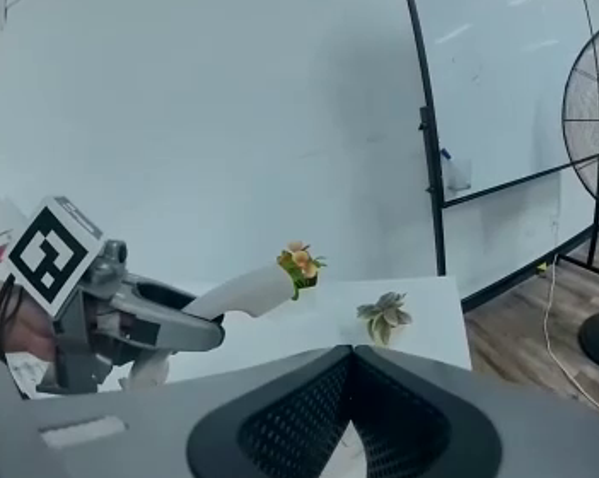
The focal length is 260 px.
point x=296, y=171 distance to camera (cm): 95
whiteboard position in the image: x=490, y=74
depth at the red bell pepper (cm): not in the image
